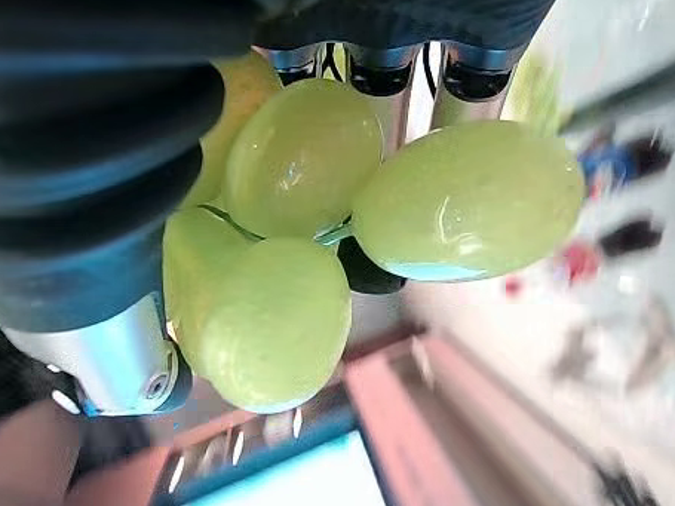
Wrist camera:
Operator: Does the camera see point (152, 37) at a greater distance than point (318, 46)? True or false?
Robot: false
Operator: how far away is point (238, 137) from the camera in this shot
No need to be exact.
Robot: 11 centimetres
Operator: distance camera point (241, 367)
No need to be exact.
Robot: 9 centimetres
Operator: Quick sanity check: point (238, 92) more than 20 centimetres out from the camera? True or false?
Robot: false
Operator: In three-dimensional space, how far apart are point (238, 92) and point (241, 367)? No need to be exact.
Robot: 6 centimetres
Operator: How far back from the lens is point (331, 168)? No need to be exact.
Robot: 11 centimetres
